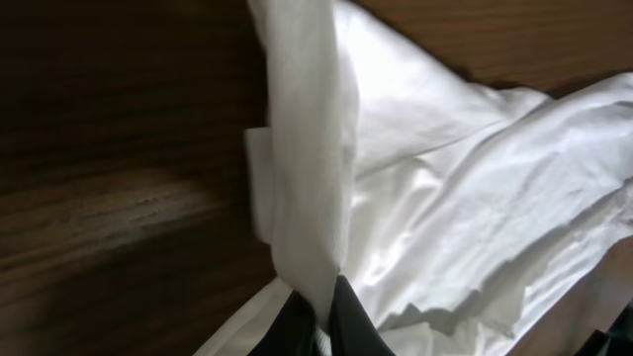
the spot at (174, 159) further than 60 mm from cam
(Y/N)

Y.

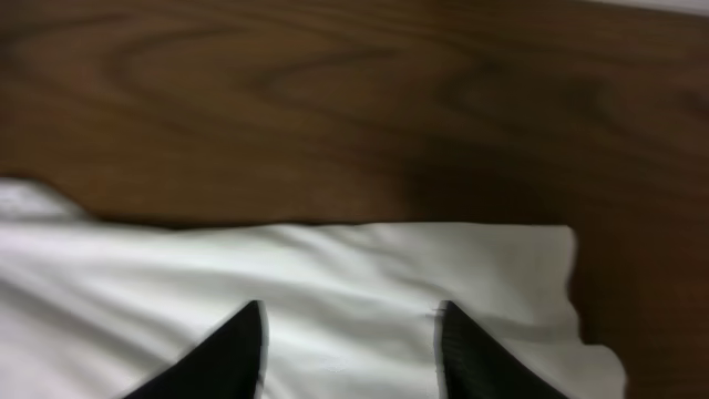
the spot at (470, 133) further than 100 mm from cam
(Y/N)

Y.

